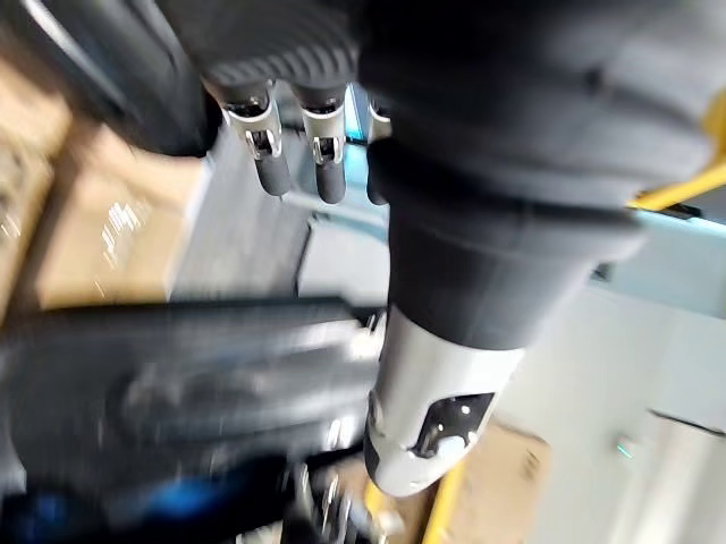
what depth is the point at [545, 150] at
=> About 1.9 in
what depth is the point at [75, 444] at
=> About 7.9 in
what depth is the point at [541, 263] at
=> About 2.4 in
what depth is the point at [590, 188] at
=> About 2.1 in
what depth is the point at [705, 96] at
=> About 1.9 in
